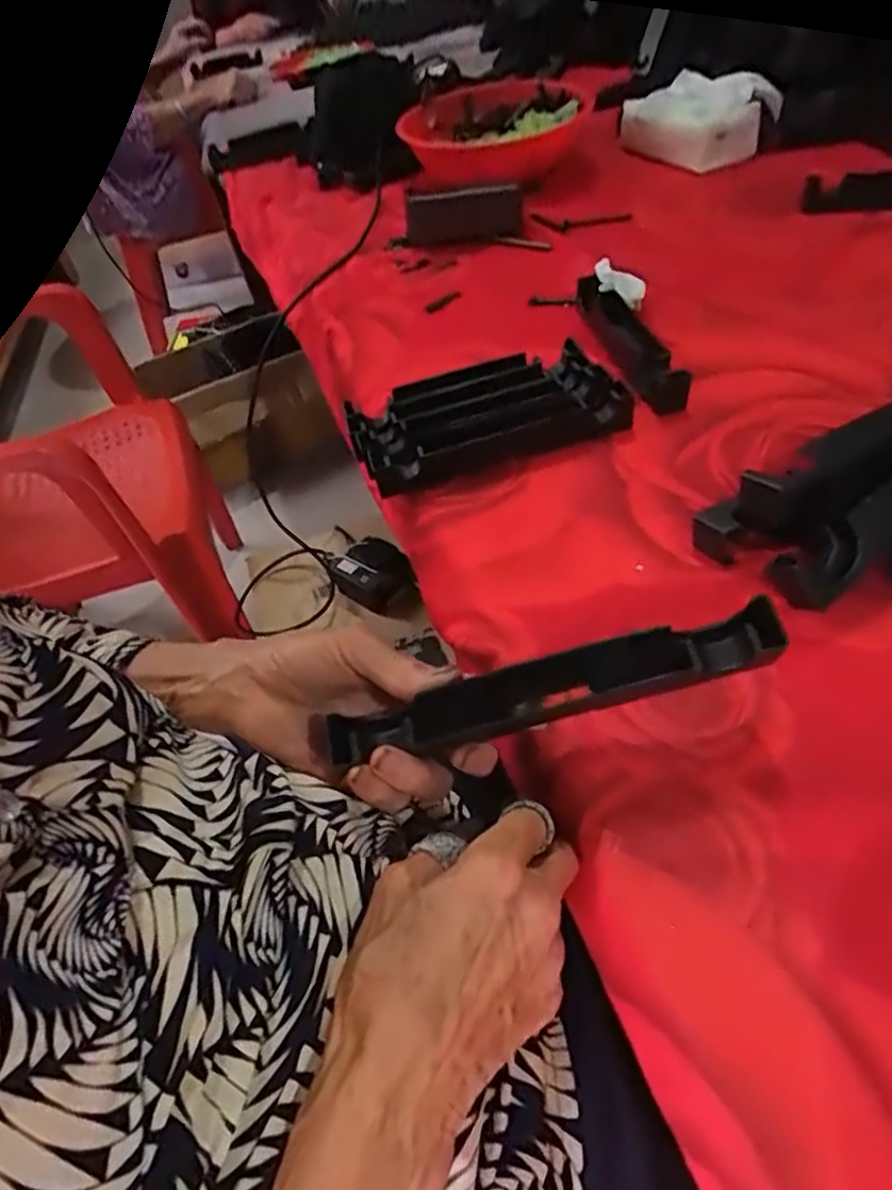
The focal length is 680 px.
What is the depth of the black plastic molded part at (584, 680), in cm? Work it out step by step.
Opposite edges: (330, 753), (780, 624)
Physical size ≈ 20.3 cm
Size in the image = √((780 − 330)² + (753 − 624)²) = 468 px
Depth = focal length × physical size ÷ size in the image = 680 × 20.3 ÷ 468 = 29.5 cm
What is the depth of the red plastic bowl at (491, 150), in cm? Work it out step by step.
Opposite edges: (396, 124), (587, 119)
Physical size ≈ 22.9 cm
Size in the image = √((587 − 396)² + (124 − 119)²) = 191 px
Depth = focal length × physical size ÷ size in the image = 680 × 22.9 ÷ 191 = 81.5 cm
